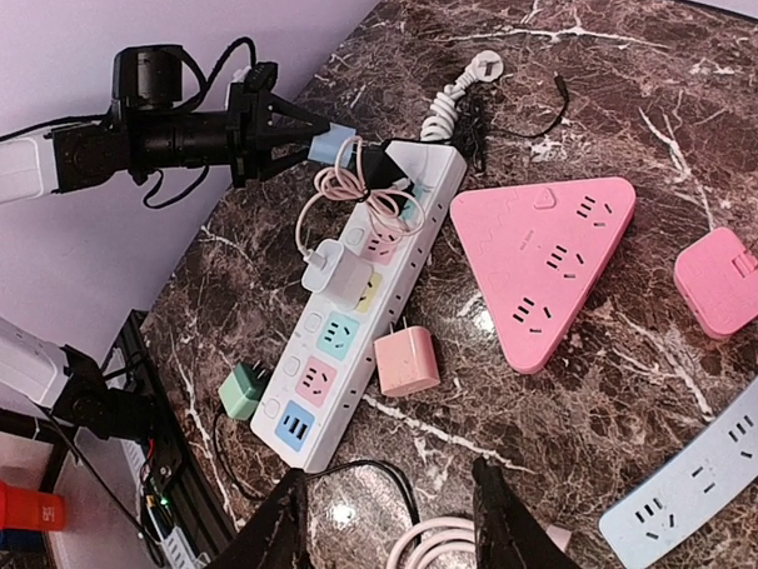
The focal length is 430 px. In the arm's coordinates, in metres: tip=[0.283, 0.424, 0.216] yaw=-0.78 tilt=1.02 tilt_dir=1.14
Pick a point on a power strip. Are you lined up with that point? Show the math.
Power strip: at (727, 457)
Going straight down, the gripper lands at: (539, 471)
Gap right in the picture ≈ 0.119 m
Gap up in the picture ≈ -0.011 m (as if seen from straight overhead; perspective puts the point's pixel above the landing spot)
Picture right, in the arm's axes = (cos(yaw), sin(yaw)) = (cos(-0.78), sin(-0.78)) = (0.711, -0.703)
Picture up, in the arm's axes = (-sin(yaw), cos(yaw)) = (0.703, 0.711)
Move = gap right × picture right + gap up × picture up = 0.119 × (0.711, -0.703) + (-0.011) × (0.703, 0.711) = (0.077, -0.091) m
Target = tip + move = (0.283, 0.424) + (0.077, -0.091) = (0.360, 0.333) m
Length of the move = √(0.077² + (-0.091)²) = 0.119 m
Lined up (within 0.02 m)? 0.119 ≥ 0.02, so no
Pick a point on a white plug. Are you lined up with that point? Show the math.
White plug: at (338, 274)
Going straight down, the gripper lands at: (539, 471)
Gap right in the picture ≈ -0.119 m
Gap up in the picture ≈ 0.146 m
Picture right, in the arm's axes = (cos(yaw), sin(yaw)) = (cos(-0.78), sin(-0.78)) = (0.711, -0.703)
Picture up, in the arm's axes = (-sin(yaw), cos(yaw)) = (0.703, 0.711)
Move = gap right × picture right + gap up × picture up = -0.119 × (0.711, -0.703) + 0.146 × (0.703, 0.711) = (0.018, 0.187) m
Target = tip + move = (0.283, 0.424) + (0.018, 0.187) = (0.301, 0.611) m
Length of the move = √(0.018² + 0.187²) = 0.188 m
Lined up (within 0.02 m)? 0.188 ≥ 0.02, so no
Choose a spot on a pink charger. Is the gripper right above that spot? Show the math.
Pink charger: at (723, 287)
Going straight down, the gripper lands at: (539, 471)
Gap right in the picture ≈ 0.142 m
Gap up in the picture ≈ 0.093 m
Picture right, in the arm's axes = (cos(yaw), sin(yaw)) = (cos(-0.78), sin(-0.78)) = (0.711, -0.703)
Picture up, in the arm's axes = (-sin(yaw), cos(yaw)) = (0.703, 0.711)
Move = gap right × picture right + gap up × picture up = 0.142 × (0.711, -0.703) + 0.093 × (0.703, 0.711) = (0.166, -0.034) m
Target = tip + move = (0.283, 0.424) + (0.166, -0.034) = (0.449, 0.390) m
Length of the move = √(0.166² + (-0.034)²) = 0.169 m
Lined up (within 0.02 m)? 0.169 ≥ 0.02, so no
